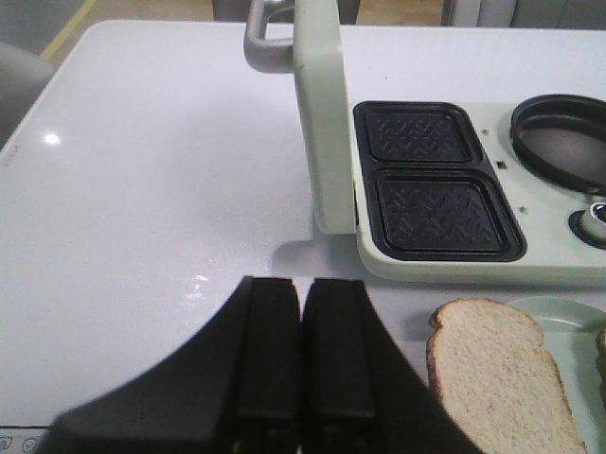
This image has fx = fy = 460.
[request] quick q: the spot at x=414, y=149 farther from cam than the spot at x=398, y=419? Write 1 for yes and 0 for no.
[reply] 1
[request] How far from the camera would you say the spot at x=148, y=27 is, in cm? Round it.
[reply] About 85cm from the camera.
[request] From the camera, how far is the spot at x=474, y=47, in cm? Round it.
[reply] Its depth is about 82cm.
[request] is the spot at x=322, y=38 further away than 14cm from cam
Write 1 for yes and 0 for no.
[reply] 1
[request] how far away is the spot at x=9, y=360 from the camera in this shot
Answer in cm. Round it.
[reply] 39cm from the camera.
[request] is the spot at x=178, y=123 closer than 200cm to the camera
Write 1 for yes and 0 for no.
[reply] 1
[request] If I drew a straight line from the spot at x=322, y=38 to the spot at x=178, y=123, how long would it be, in cm? Round it.
[reply] Somewhere around 40cm.
